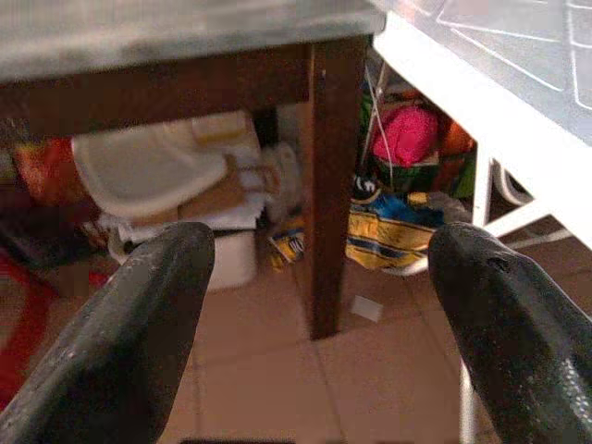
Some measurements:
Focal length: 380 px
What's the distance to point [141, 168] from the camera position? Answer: 885 millimeters
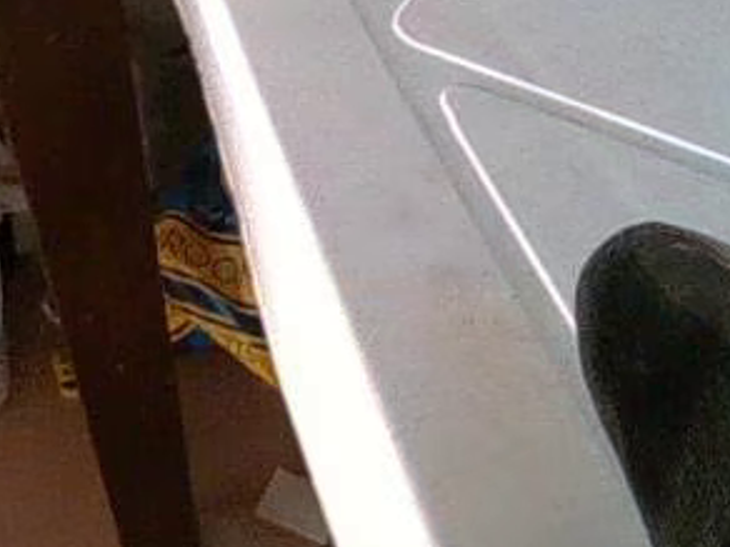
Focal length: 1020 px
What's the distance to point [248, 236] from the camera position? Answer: 185 millimeters
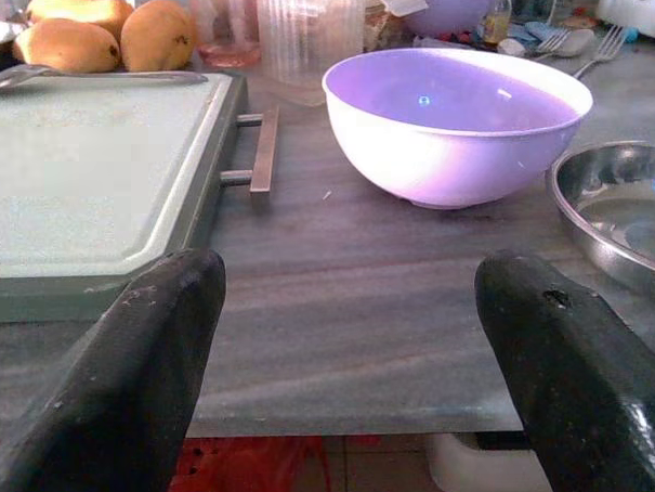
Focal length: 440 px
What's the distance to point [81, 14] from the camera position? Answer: 442 millimeters
